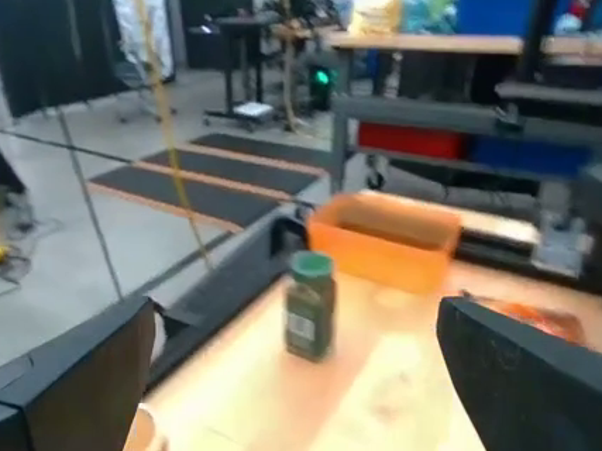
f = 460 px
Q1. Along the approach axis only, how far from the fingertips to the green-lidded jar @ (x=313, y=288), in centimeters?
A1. Looks like 30.6 cm.

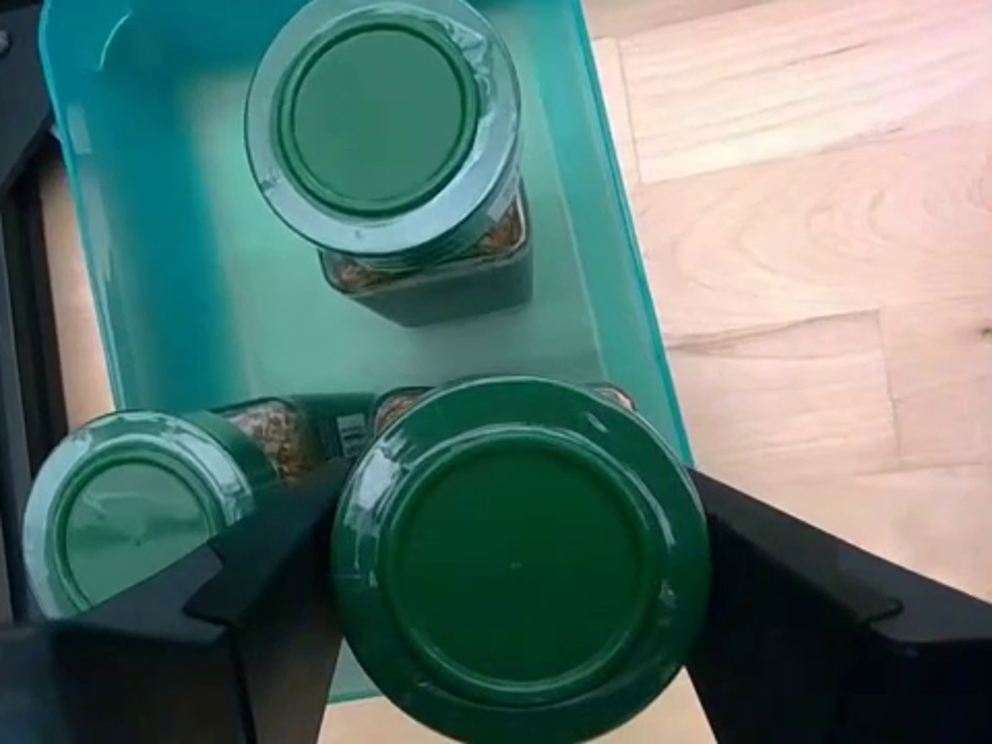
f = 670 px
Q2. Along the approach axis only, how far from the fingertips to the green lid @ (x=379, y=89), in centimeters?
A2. Looks like 1.4 cm.

